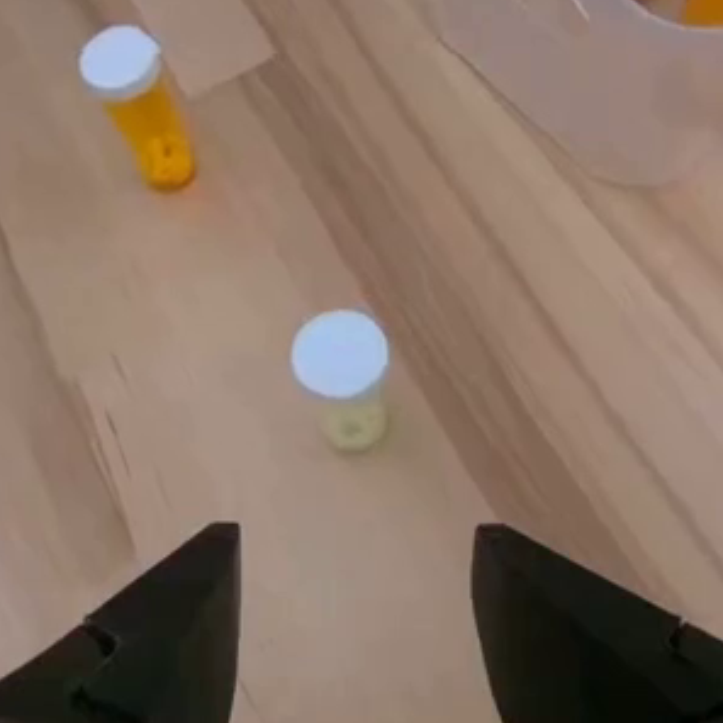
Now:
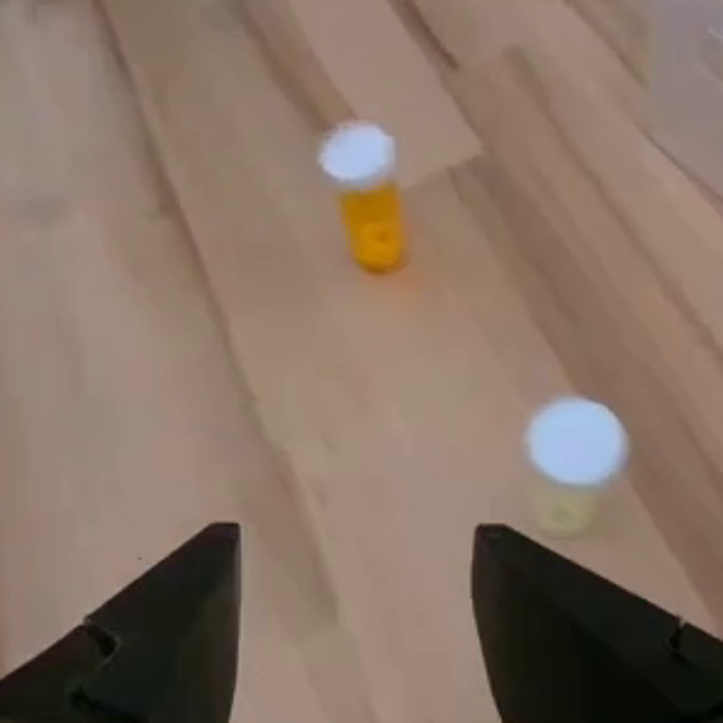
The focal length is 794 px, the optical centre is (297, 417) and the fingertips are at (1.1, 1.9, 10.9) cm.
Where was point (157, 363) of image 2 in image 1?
out of view
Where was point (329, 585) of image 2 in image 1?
[124, 520]
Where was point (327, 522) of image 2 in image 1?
[120, 453]
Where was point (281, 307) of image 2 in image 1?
[68, 232]
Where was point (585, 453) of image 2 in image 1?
[350, 366]
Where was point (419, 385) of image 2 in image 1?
[213, 305]
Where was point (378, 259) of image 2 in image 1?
[168, 175]
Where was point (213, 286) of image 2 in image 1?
out of view
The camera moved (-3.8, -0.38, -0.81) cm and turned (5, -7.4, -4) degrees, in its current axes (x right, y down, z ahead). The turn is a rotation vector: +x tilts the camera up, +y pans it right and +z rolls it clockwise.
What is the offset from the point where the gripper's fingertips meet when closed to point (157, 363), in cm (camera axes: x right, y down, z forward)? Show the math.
Same point in image 1: out of view, so can't triangulate
Estimated depth ~ 33.8 cm
Right of the camera = (x - centre x) * depth / focal length = (157 - 297) * 33.8 / 794 = -6.0 cm
Down from the camera = (y - centre y) * depth / focal length = (363 - 417) * 33.8 / 794 = -2.3 cm
Offset = (right, down, depth) - fingertips = (-6.0, -2.3, 33.8) - (1.1, 1.9, 10.9) = (-7.1, -4.2, 22.9) cm
Would the fingertips close on that exact spot? no
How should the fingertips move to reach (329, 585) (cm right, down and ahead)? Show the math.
Same point in image 1: (124, 520)
Lens distortion: small
With the camera's turn undone = (124, 520) rotated by (-5, 7.4, 4) degrees = (218, 580)
Parallax in x = 218 - 329 = -111 px
Pixels from centre = 218 - 297 = -79 px
Depth = (focal length * move right - pixels from centre * move ahead) / parallax = (794 * (-3.8) - (-79) * (-0.81)) / (-111) = (-3017.2 - 63.99) / (-111) = -3081.19 / (-111) = 27.8 cm
Right of the camera = (x - centre x) * depth / focal length = (329 - 297) * 27.8 / 794 = 1.1 cm
Down from the camera = (y - centre y) * depth / focal length = (585 - 417) * 27.8 / 794 = 5.9 cm
Offset = (right, down, depth) - fingertips = (1.1, 5.9, 27.8) - (1.1, 1.9, 10.9) = (0.0, 4.0, 16.9) cm
Would the fingertips close on that exact spot? no
